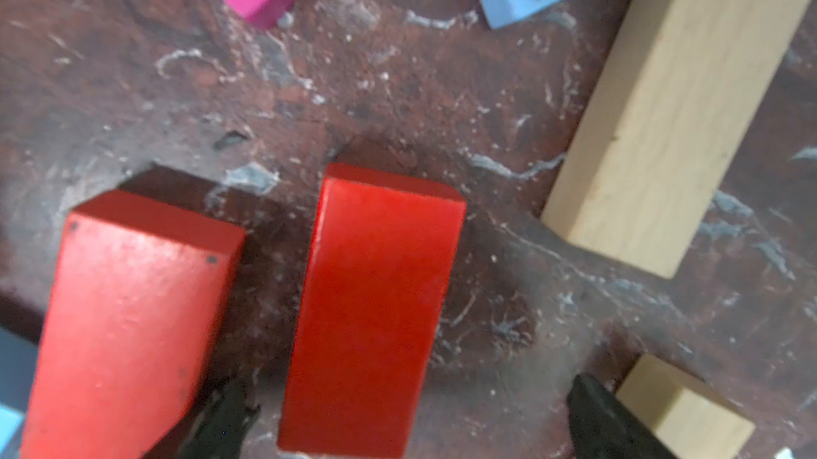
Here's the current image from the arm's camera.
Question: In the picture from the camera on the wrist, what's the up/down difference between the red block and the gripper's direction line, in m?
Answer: up by 0.029

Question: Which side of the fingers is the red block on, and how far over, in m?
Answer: left by 0.007

